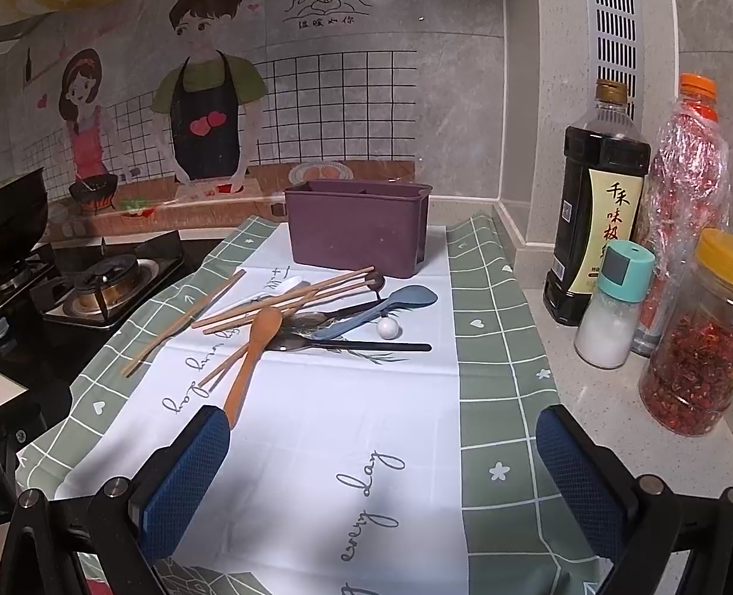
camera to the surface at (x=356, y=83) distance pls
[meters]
0.528 meters
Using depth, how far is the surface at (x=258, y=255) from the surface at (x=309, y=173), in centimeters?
18.7 centimeters
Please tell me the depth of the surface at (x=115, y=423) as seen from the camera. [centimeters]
25.8 centimeters
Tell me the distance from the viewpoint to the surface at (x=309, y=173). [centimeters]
62.1 centimeters
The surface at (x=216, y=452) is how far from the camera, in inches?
3.7 inches
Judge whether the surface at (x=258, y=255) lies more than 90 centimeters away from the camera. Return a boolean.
false
